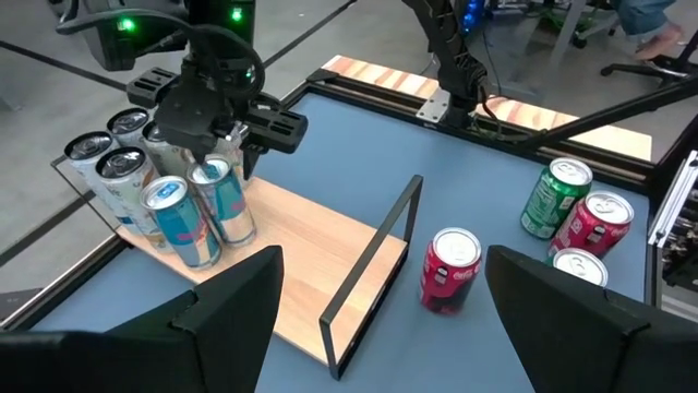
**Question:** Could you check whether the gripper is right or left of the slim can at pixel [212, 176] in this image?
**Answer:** right

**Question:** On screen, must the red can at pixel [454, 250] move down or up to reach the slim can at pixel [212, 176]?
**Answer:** up

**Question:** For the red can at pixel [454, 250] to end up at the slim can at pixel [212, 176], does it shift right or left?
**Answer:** left

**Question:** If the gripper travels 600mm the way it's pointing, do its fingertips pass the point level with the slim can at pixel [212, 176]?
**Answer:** yes

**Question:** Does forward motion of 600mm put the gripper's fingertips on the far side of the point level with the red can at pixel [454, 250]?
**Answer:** yes

